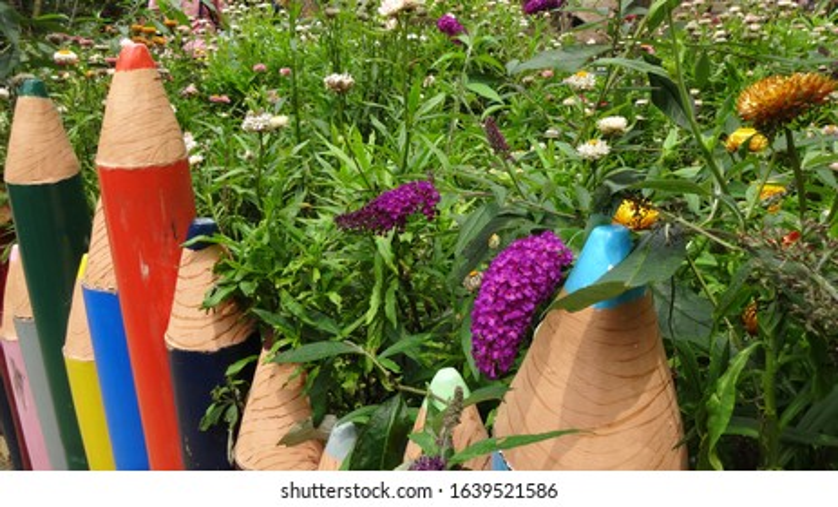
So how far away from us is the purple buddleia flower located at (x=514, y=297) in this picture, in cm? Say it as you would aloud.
One hundred twenty centimetres

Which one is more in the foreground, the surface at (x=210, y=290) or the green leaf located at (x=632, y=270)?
The green leaf located at (x=632, y=270)

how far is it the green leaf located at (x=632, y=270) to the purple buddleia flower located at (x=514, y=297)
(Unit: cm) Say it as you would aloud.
Thirteen centimetres

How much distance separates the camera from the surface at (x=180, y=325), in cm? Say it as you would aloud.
One hundred fifty-four centimetres

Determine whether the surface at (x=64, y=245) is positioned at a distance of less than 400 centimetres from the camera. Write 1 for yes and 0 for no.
1

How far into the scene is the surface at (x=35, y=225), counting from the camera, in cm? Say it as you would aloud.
One hundred seventy-two centimetres

